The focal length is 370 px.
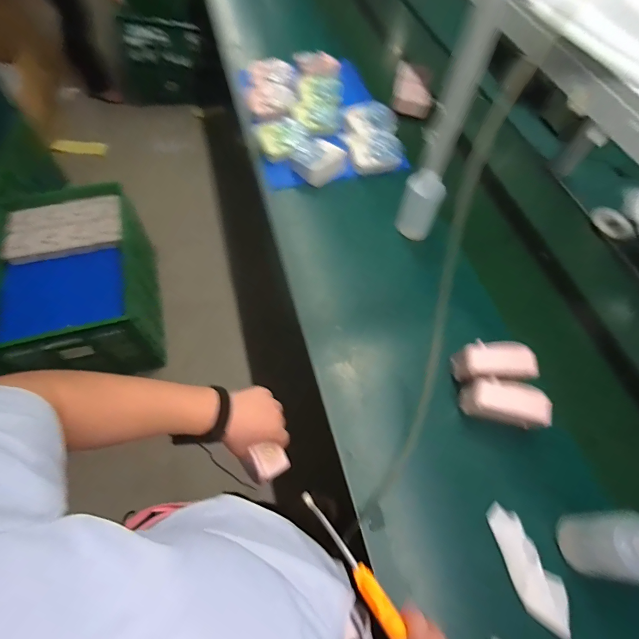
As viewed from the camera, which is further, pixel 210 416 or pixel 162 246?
pixel 162 246

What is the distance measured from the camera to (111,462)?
44.85 inches

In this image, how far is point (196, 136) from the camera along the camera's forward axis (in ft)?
6.559

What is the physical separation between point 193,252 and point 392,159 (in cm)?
104.4

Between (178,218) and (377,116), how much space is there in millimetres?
1027

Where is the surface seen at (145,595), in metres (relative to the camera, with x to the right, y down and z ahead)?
(-0.099, 0.158, 0.211)

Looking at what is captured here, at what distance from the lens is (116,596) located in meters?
0.202

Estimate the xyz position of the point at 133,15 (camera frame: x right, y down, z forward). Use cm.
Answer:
(-91.5, -149.8, 181.8)

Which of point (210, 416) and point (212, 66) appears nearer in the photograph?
point (210, 416)

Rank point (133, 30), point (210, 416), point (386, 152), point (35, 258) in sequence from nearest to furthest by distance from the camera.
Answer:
point (210, 416), point (386, 152), point (35, 258), point (133, 30)

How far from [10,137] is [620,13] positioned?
1863 mm

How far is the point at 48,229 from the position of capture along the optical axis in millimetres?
1316

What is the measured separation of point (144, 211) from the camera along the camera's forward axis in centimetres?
169.5

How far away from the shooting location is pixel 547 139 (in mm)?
1129

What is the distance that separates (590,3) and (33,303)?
63.78 inches

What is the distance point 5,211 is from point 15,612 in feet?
5.227

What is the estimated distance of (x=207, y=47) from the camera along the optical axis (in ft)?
6.584

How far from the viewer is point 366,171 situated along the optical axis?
1025 millimetres

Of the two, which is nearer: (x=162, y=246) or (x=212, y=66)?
(x=162, y=246)

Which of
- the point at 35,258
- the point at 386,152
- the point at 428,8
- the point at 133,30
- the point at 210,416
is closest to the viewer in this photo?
the point at 210,416

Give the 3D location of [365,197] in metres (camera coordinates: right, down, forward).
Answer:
(0.131, -0.347, 1.050)

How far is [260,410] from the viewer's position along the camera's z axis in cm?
53.9

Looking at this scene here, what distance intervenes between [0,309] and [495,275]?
158.0 cm
